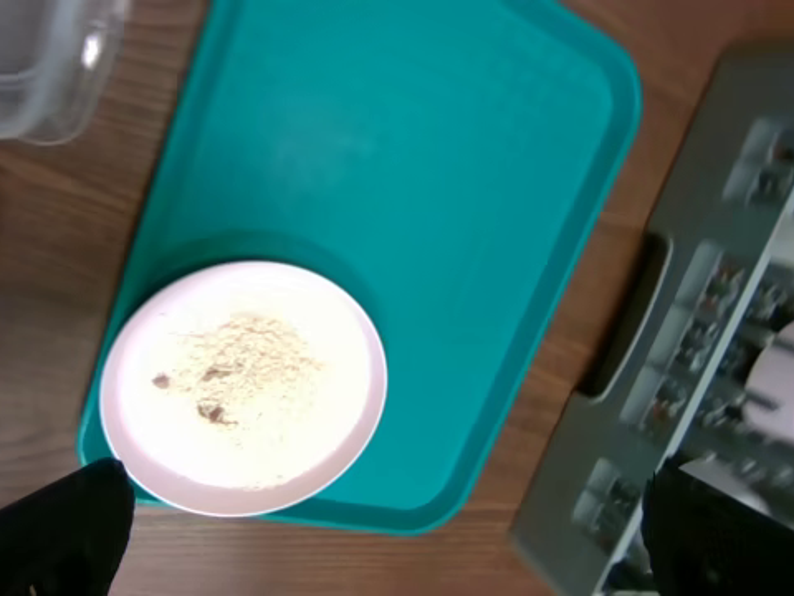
Distance from the fingertips to the teal tray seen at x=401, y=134: 306 mm.
